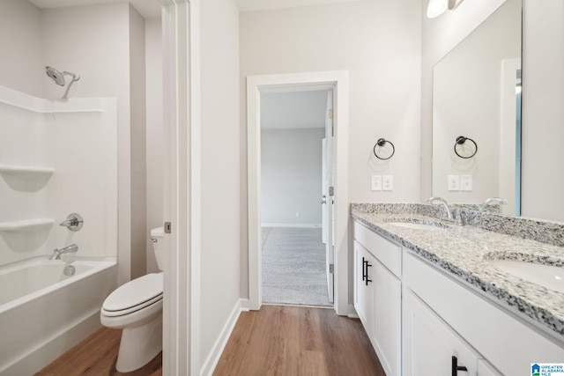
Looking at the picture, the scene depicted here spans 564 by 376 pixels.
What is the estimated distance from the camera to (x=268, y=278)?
7.72ft

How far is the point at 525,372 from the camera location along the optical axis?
41 cm

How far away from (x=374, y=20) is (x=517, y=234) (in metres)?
1.84

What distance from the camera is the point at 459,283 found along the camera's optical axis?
58 centimetres

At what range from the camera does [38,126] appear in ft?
5.74

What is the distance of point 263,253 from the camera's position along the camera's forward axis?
326 cm

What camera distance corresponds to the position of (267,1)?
1.67 metres

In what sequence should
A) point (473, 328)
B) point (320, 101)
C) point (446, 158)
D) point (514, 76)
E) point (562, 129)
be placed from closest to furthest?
point (473, 328) → point (562, 129) → point (514, 76) → point (446, 158) → point (320, 101)

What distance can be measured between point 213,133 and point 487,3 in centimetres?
176

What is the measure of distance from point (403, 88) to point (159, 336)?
2664mm

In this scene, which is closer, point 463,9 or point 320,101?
point 463,9

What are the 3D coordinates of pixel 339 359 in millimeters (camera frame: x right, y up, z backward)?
(373, -1112, -1271)

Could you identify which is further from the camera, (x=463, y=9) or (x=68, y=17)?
(x=68, y=17)

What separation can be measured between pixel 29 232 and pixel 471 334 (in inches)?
116

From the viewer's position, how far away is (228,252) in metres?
1.53

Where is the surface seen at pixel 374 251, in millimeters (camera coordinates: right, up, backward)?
(572, -390, -1209)

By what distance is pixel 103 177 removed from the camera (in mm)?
1753

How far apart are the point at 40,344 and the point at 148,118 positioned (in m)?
1.83

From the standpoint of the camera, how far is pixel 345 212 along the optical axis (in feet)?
5.63

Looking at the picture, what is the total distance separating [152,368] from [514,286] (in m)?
1.78

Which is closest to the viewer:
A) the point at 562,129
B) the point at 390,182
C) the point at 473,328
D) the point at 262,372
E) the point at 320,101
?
the point at 473,328

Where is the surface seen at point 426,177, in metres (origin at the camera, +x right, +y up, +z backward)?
(1.19, 0.09, -1.62)

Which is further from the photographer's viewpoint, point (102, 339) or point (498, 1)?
point (102, 339)
